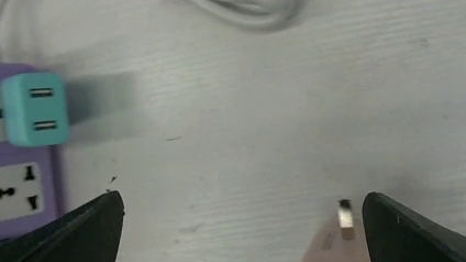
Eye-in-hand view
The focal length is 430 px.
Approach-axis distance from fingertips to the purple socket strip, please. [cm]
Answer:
The fingertips would draw level with the purple socket strip after a forward move of 7.5 centimeters.
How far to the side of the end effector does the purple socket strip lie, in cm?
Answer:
Compared with the fingertips, the purple socket strip sits off to the side by 14.6 centimeters to the left.
